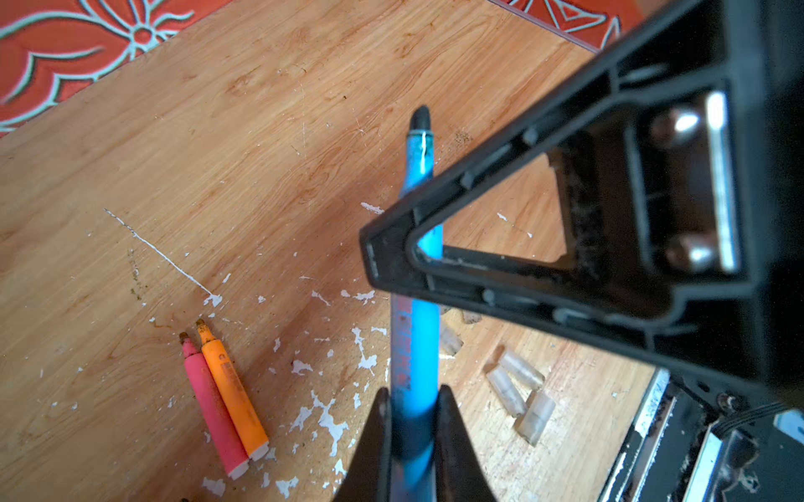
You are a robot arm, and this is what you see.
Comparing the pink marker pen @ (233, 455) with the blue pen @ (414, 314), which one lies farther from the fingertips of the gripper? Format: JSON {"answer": "pink marker pen"}
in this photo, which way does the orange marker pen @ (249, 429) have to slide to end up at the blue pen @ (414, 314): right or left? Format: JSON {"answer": "right"}
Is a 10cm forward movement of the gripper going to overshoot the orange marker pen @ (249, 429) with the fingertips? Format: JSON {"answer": true}
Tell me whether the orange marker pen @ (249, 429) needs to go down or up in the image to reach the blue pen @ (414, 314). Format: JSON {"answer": "up"}
